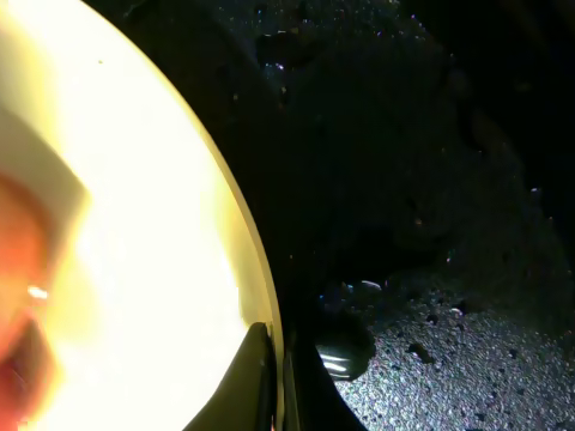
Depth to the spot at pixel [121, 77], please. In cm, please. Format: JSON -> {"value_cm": 8.9}
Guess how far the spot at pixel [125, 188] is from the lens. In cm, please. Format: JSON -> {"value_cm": 9.5}
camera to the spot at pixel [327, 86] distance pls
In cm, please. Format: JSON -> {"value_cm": 8.6}
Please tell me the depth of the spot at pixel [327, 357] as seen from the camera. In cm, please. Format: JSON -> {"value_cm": 9.8}
